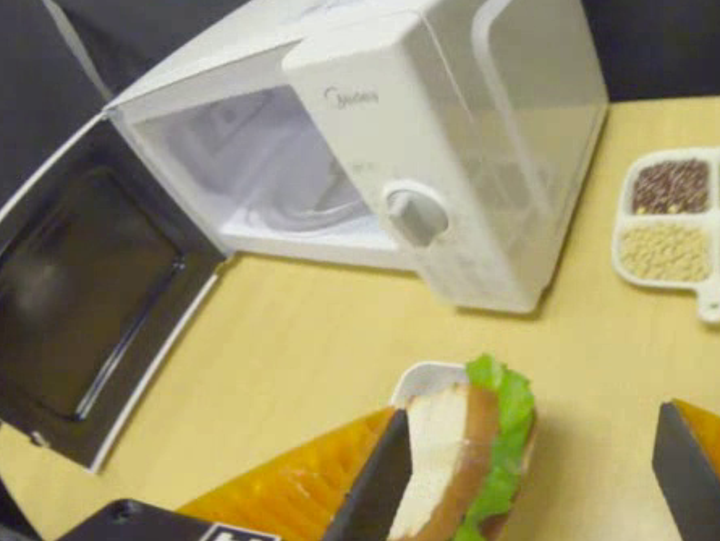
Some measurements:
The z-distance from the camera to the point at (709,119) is 40 centimeters.
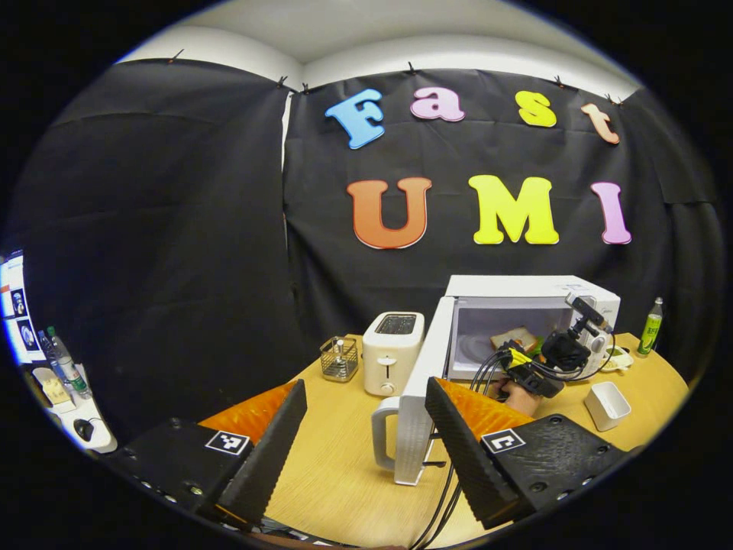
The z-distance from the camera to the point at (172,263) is 59 centimeters.
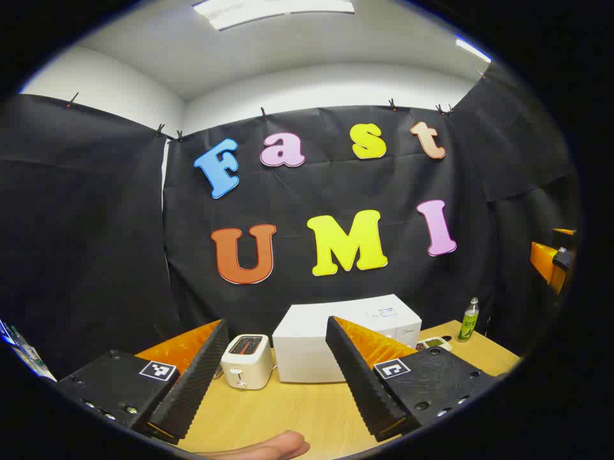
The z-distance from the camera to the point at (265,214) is 96 centimeters.
